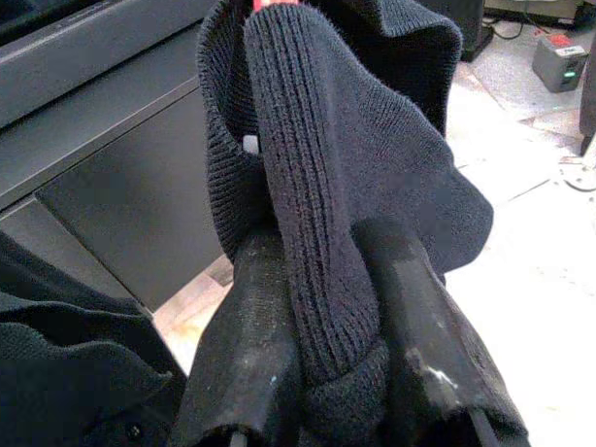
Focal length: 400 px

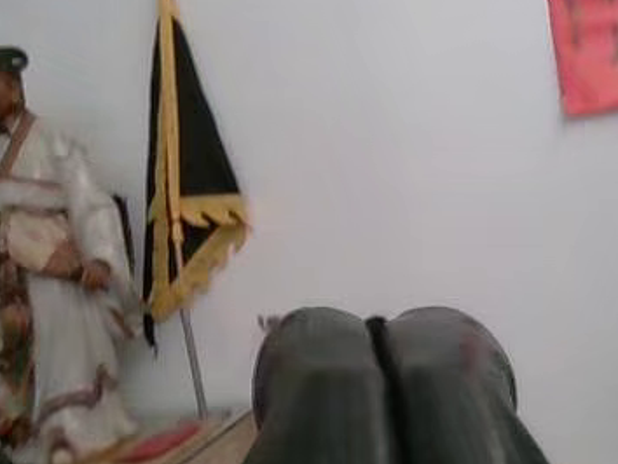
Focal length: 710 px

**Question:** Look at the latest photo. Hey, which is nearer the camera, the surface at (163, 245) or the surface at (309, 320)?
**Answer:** the surface at (309, 320)

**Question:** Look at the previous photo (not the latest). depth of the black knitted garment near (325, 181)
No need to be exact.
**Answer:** approximately 0.06 metres

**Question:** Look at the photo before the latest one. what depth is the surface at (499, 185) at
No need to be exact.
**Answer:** approximately 0.99 metres

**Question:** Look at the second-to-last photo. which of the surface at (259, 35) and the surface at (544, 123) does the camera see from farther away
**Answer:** the surface at (544, 123)

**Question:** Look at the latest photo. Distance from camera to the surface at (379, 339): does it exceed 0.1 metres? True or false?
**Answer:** false

